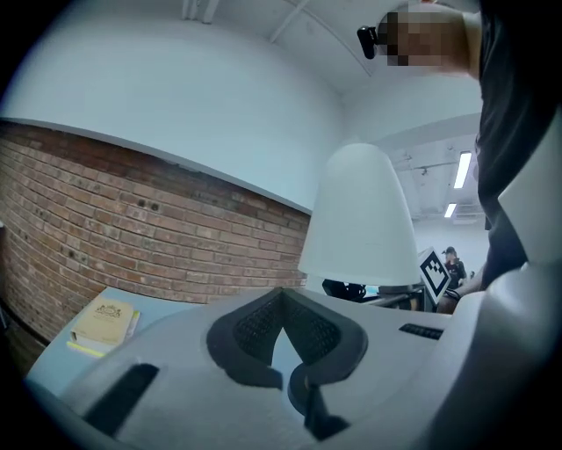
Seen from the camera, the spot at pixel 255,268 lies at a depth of 78.5 cm.
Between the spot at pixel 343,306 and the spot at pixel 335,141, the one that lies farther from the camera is the spot at pixel 335,141.
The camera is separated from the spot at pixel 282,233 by 90.0 cm.
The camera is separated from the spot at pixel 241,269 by 73.1 cm.
